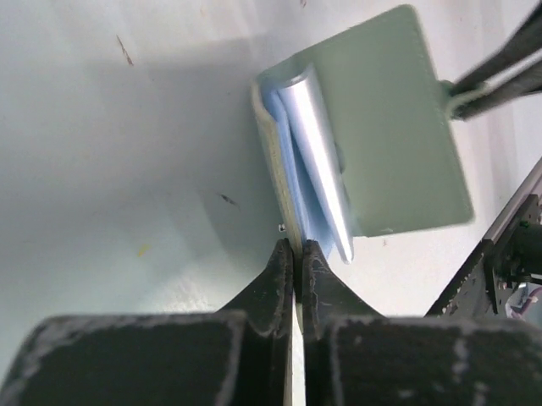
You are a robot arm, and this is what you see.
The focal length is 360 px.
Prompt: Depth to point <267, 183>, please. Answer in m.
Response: Approximately 0.184 m

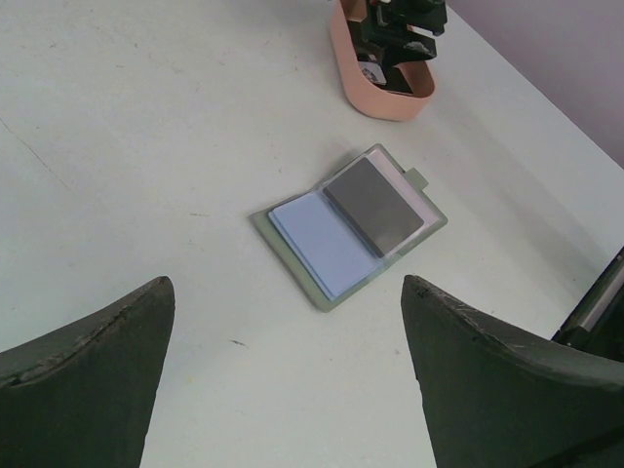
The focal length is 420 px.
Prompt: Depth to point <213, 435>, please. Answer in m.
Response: Approximately 0.275 m

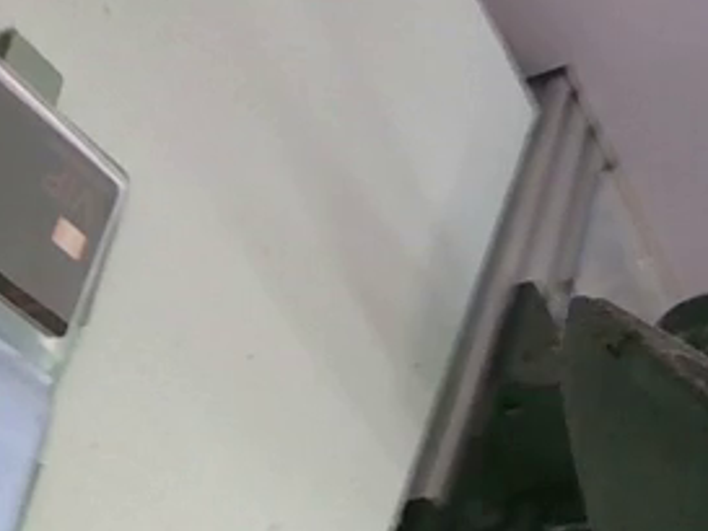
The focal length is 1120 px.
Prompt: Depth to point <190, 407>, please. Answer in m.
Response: Approximately 0.358 m

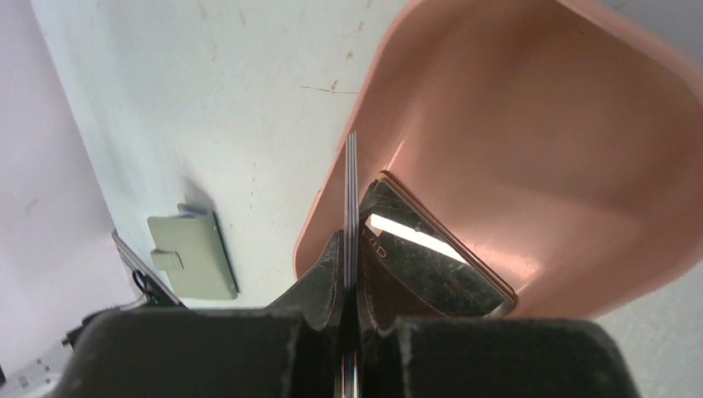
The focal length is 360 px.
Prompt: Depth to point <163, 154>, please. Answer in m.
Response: Approximately 0.416 m

